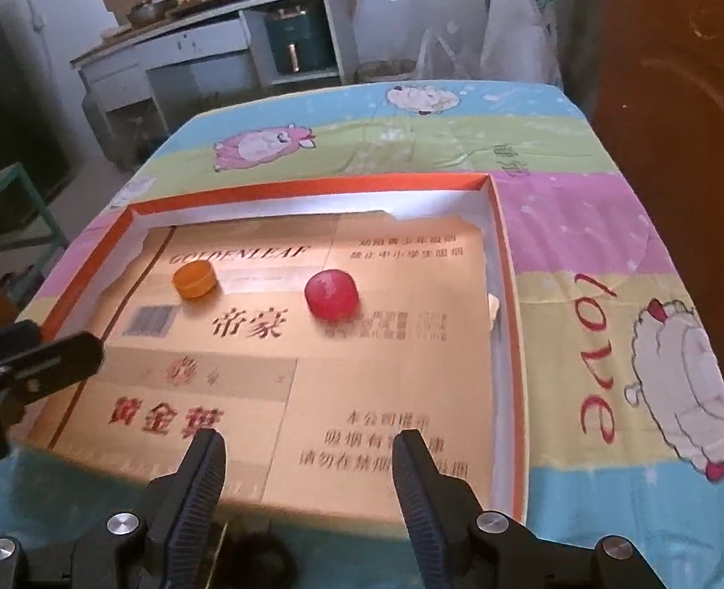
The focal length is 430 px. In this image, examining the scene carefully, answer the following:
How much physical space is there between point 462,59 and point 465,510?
1.332 metres

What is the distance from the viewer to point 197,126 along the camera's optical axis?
553 mm

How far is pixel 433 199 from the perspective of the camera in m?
0.298

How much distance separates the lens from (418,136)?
0.408 meters

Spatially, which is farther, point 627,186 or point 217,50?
point 217,50

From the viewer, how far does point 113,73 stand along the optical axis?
149.2 cm

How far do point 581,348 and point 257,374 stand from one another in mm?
178

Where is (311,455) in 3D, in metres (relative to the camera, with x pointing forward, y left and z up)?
(0.191, 0.023, -0.075)

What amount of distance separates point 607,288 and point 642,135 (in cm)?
63.6

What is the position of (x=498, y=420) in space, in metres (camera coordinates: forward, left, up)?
(0.191, -0.065, -0.057)

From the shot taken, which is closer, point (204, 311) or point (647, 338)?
point (647, 338)

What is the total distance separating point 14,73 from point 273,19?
1.763 m

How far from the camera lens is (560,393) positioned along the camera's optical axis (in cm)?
19.8

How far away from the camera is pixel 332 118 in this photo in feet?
1.547

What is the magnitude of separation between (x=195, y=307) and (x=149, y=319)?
35 mm

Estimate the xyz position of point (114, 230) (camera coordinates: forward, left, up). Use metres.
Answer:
(0.317, 0.204, 0.057)

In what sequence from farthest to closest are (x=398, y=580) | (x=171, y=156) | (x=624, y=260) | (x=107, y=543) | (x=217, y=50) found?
(x=217, y=50), (x=171, y=156), (x=624, y=260), (x=398, y=580), (x=107, y=543)

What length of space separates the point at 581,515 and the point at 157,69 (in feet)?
6.608

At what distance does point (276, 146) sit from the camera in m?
0.441

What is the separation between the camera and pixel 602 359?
207 mm

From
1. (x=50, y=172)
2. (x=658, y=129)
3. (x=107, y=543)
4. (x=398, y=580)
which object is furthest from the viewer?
(x=50, y=172)

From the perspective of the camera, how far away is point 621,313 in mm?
227

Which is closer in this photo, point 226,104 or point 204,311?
point 204,311
